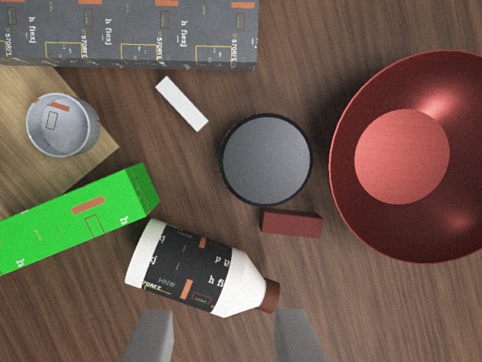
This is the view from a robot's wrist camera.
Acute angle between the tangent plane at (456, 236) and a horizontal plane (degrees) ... 56
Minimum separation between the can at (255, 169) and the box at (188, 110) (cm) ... 2.1
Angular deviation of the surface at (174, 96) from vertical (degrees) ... 90
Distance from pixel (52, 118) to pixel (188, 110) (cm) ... 13.0
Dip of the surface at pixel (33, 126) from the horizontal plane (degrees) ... 89
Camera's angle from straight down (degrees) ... 9
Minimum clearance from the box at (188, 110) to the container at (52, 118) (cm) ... 6.3
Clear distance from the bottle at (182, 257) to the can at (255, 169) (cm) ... 4.5
